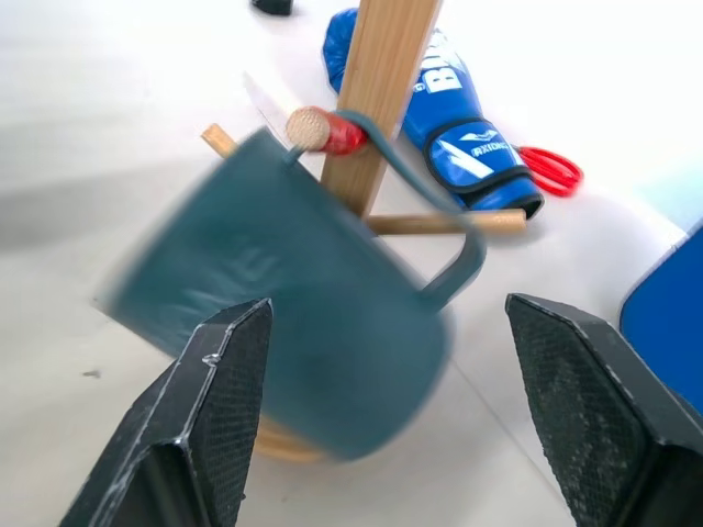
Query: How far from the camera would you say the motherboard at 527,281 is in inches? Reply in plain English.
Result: I can't spot any motherboard.
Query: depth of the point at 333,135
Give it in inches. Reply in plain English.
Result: The camera is 5.8 in from the point at 333,135.
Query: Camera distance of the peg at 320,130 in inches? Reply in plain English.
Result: I'd estimate 5.7 in.
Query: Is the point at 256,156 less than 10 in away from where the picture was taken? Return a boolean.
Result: True
